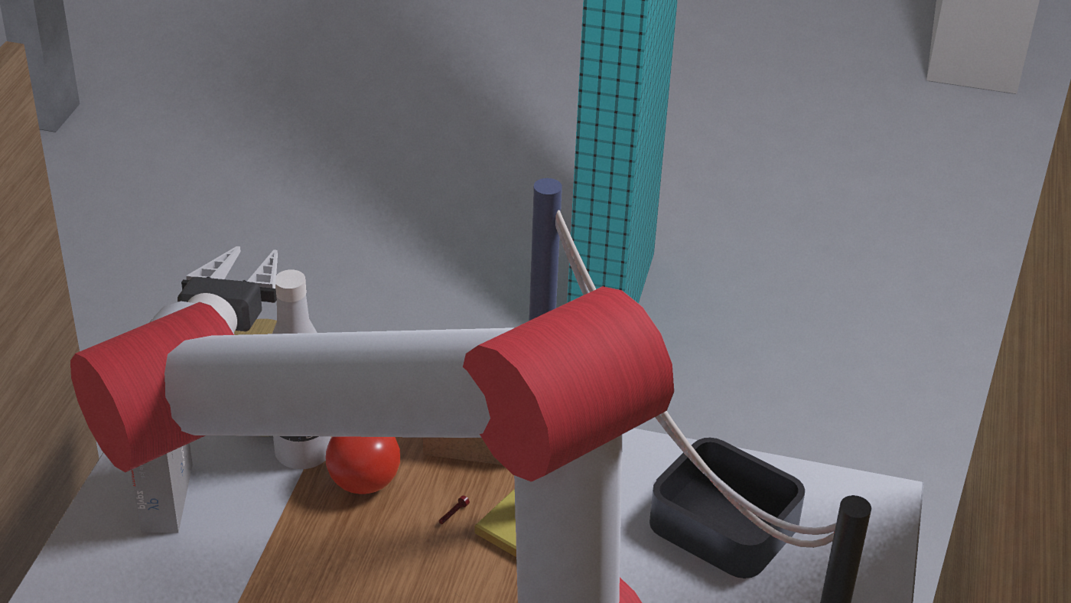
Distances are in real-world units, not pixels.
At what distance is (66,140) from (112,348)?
8.191 ft

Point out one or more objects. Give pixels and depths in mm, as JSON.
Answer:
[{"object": "bolt", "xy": [460, 503], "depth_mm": 1755}]

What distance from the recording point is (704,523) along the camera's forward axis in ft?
5.546

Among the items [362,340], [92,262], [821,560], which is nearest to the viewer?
[362,340]

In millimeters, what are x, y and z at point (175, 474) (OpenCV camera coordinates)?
(-358, 172, 1701)

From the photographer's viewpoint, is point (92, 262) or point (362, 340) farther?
point (92, 262)

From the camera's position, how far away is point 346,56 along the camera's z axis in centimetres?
404.3

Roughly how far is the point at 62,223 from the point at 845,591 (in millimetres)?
2384

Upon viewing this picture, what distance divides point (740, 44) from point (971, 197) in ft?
2.480

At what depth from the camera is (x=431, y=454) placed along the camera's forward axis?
181.8 centimetres

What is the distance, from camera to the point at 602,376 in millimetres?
1185

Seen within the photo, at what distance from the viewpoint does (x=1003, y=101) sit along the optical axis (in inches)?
156.44

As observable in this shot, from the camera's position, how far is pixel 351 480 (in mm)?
1735

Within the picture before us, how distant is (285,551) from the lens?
1708 millimetres

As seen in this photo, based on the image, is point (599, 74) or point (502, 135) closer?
point (599, 74)

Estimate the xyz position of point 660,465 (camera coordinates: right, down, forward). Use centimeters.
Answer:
(13.3, 17.5, 182.0)

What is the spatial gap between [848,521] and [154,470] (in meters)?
0.672

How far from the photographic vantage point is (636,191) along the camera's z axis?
3.003 meters
